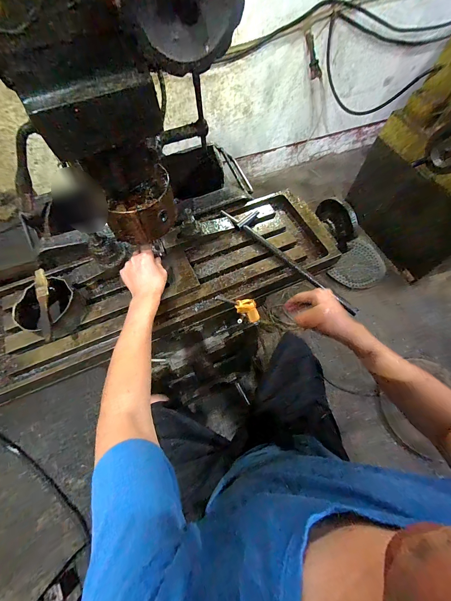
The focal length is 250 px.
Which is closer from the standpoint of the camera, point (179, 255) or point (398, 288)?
point (179, 255)

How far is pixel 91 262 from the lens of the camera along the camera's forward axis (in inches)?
21.73

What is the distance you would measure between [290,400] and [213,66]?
62.91 inches

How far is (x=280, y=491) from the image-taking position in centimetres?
28.8

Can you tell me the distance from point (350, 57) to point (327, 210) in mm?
1542

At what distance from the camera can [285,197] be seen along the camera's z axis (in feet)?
2.217

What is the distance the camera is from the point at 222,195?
25.32 inches

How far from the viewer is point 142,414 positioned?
1.092 ft

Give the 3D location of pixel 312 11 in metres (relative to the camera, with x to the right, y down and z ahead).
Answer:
(0.426, -1.407, 1.240)

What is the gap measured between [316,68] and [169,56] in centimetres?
159.6

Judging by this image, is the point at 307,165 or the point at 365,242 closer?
the point at 365,242

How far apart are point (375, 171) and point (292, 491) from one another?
6.174 ft

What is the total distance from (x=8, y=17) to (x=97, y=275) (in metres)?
0.403

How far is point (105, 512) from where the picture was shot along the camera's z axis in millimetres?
219

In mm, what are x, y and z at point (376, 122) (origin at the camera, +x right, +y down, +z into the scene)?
(1160, -1364, 1950)

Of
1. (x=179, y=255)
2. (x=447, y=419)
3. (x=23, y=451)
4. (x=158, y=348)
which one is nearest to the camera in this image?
(x=447, y=419)

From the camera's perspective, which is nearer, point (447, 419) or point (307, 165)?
point (447, 419)

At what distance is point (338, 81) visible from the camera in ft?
5.338

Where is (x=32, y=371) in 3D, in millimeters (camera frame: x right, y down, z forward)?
(-378, 138, 498)

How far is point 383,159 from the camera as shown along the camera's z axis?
1491mm

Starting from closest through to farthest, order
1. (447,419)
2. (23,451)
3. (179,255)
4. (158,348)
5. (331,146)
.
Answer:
(447,419) < (179,255) < (158,348) < (23,451) < (331,146)

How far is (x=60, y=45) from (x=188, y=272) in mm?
370

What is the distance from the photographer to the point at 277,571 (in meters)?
0.184
